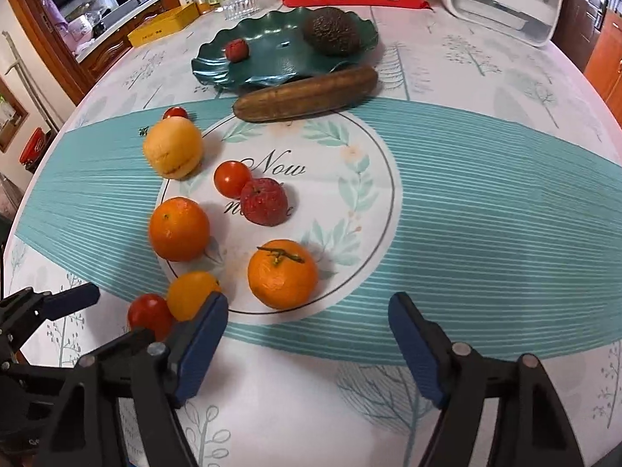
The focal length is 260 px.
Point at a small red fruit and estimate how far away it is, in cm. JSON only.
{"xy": [262, 197], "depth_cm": 16.4}
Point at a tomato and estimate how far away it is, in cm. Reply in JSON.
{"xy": [231, 176], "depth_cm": 18.0}
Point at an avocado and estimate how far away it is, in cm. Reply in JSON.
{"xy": [329, 29], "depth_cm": 22.8}
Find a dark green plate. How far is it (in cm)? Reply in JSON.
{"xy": [281, 57], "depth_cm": 27.5}
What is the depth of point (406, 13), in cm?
34.1
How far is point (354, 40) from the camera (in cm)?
23.6
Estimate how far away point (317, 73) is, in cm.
22.1
